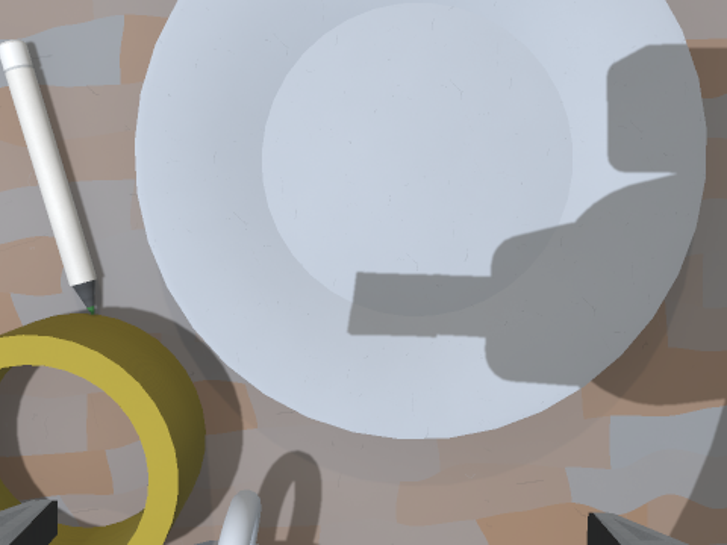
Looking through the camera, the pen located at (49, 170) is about 282 mm away.
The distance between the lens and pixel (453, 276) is 293 mm.
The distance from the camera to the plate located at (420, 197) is 290 mm.
